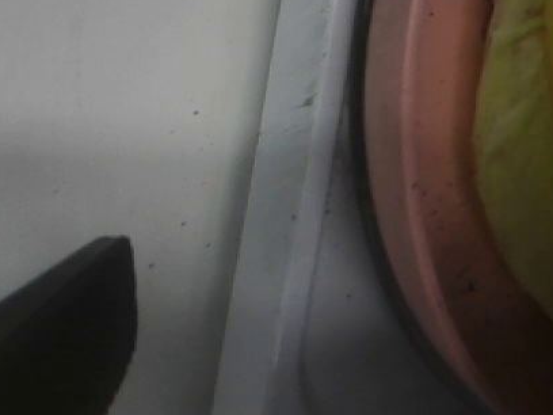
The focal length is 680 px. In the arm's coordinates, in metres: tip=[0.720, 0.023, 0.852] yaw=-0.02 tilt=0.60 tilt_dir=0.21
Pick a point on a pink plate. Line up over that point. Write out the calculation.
Pink plate: pixel (487, 327)
Spot straight below the gripper: (183, 148)
Gap right in the picture ≈ 0.063 m
Gap up in the picture ≈ -0.047 m
Picture right, in the arm's axes = (cos(yaw), sin(yaw)) = (cos(-0.02), sin(-0.02)) = (1.000, -0.020)
Picture up, in the arm's axes = (-sin(yaw), cos(yaw)) = (0.020, 1.000)
Move = gap right * picture right + gap up * picture up = 0.063 * (1.000, -0.020) + (-0.047) * (0.020, 1.000) = (0.062, -0.048) m
Target = tip + move = (0.720, 0.023) + (0.062, -0.048) = (0.782, -0.025) m
Length of the move = sqrt(0.062^2 + (-0.048)^2) = 0.078 m
Lined up before the move (within 0.02 m)? 0.078 >= 0.02, so no
